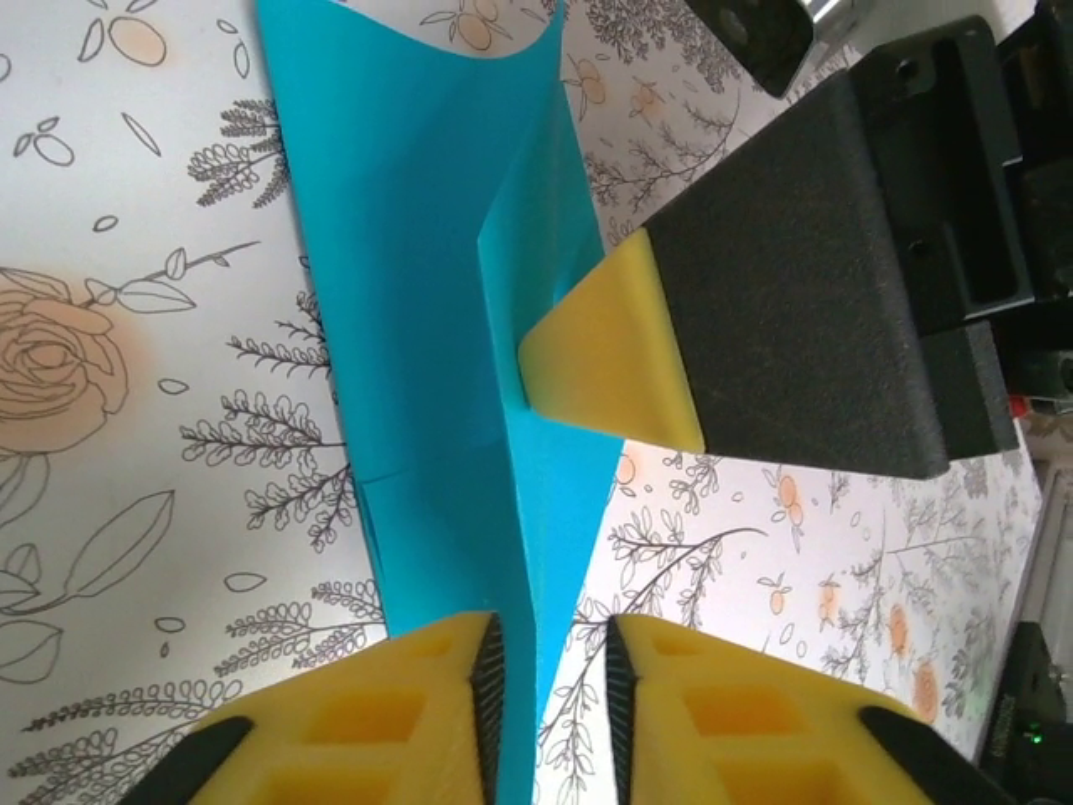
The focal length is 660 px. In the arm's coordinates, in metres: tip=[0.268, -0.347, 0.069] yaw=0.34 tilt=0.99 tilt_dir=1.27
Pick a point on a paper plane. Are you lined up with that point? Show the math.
Paper plane: pixel (438, 285)
Spot straight below the gripper: (377, 629)
Error right in the picture: about 0.007 m
Error up in the picture: about 0.075 m
Picture right, in the arm's axes = (cos(yaw), sin(yaw)) = (cos(0.34), sin(0.34)) = (0.943, 0.333)
Picture up, in the arm's axes = (-sin(yaw), cos(yaw)) = (-0.333, 0.943)
Move = error right * picture right + error up * picture up = 0.007 * (0.943, 0.333) + 0.075 * (-0.333, 0.943) = (-0.018, 0.073) m
Target = tip + move = (0.268, -0.347) + (-0.018, 0.073) = (0.250, -0.274) m
Length of the move = sqrt((-0.018)^2 + 0.073^2) = 0.075 m
Lined up (within 0.02 m)? 0.075 >= 0.02, so no
